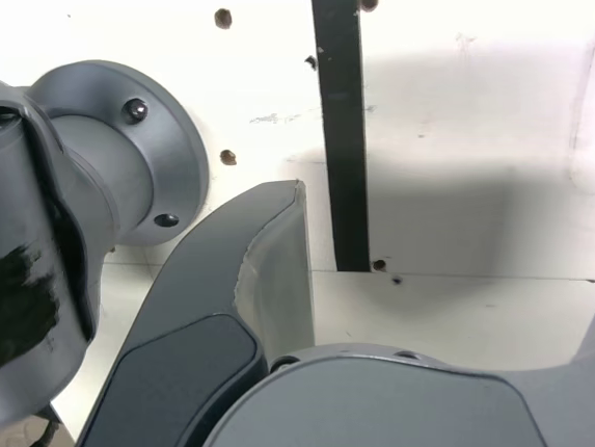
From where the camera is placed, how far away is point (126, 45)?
0.641 ft

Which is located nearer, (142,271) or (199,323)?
(199,323)

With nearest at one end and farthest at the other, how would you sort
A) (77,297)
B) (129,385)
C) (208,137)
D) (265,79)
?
(129,385) → (77,297) → (265,79) → (208,137)

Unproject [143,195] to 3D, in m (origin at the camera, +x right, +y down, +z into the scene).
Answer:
(-0.076, -0.014, 0.202)

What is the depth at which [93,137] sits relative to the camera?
183 millimetres

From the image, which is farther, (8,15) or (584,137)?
(8,15)

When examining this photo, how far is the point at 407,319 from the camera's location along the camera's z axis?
0.818 feet

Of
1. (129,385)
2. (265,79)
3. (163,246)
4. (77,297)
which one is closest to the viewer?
(129,385)

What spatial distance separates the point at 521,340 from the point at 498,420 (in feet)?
0.735

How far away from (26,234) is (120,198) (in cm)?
5.2

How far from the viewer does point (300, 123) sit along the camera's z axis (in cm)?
19.9

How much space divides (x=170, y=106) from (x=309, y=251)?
4.24 inches

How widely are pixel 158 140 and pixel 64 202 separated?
6.3 cm

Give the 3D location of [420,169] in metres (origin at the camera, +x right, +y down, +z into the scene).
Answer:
(0.060, -0.026, 0.199)

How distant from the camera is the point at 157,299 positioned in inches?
3.16

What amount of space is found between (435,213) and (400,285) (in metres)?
0.051

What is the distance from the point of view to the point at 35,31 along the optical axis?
200 mm

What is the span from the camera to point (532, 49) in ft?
0.538

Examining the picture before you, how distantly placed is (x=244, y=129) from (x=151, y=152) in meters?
0.048

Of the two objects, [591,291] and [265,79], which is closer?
[265,79]

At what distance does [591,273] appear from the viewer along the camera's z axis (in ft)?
0.690

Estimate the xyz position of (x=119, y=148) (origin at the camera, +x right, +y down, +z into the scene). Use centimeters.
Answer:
(-8.3, -3.5, 19.0)

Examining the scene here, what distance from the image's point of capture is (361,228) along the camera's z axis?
0.223 metres
